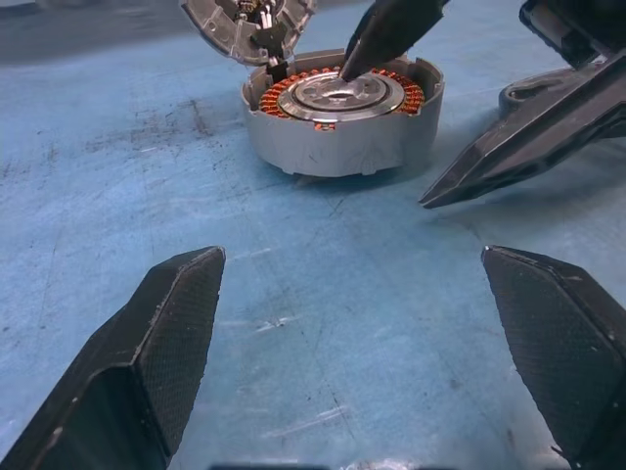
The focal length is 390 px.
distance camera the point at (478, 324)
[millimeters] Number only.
116
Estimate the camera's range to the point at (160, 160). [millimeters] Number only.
203
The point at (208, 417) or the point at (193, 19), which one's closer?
point at (208, 417)
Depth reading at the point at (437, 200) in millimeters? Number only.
142
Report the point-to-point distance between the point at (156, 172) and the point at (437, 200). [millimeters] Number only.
137
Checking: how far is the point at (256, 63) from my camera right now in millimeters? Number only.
195
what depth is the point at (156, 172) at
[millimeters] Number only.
195
